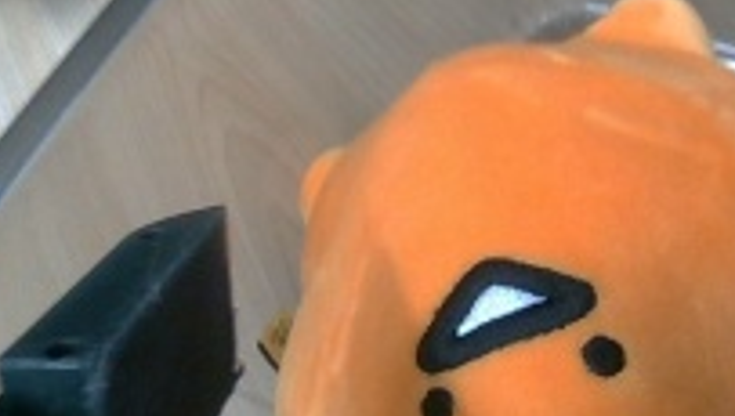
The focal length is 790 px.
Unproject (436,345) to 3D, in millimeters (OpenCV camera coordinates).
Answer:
(11, 22, 122)

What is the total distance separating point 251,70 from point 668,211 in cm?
21.0

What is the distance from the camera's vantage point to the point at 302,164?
280 mm

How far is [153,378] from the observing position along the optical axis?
0.082m

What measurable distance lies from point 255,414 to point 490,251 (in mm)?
142

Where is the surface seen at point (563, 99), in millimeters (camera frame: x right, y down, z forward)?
(36, -20, 143)

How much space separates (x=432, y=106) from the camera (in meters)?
0.154

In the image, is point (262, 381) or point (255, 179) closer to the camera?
point (262, 381)

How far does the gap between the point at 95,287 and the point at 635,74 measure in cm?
10.8

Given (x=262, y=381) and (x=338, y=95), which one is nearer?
(x=262, y=381)

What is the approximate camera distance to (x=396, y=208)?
0.466 ft

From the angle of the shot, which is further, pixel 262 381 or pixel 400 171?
pixel 262 381

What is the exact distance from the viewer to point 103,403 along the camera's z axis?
0.072 meters

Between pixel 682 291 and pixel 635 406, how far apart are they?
0.064ft

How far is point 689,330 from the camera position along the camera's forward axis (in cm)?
10.6

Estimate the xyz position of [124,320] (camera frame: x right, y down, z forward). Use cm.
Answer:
(-2.3, 1.1, 7.8)

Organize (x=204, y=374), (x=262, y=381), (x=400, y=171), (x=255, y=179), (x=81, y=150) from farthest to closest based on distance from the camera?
(x=81, y=150), (x=255, y=179), (x=262, y=381), (x=400, y=171), (x=204, y=374)

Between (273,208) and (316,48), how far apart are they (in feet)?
0.222

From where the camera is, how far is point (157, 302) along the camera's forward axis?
0.273 ft

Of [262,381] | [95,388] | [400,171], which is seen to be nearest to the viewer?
[95,388]

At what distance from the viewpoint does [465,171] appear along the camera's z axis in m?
0.139

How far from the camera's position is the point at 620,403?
11.0 cm

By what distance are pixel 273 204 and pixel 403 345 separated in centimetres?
15.6
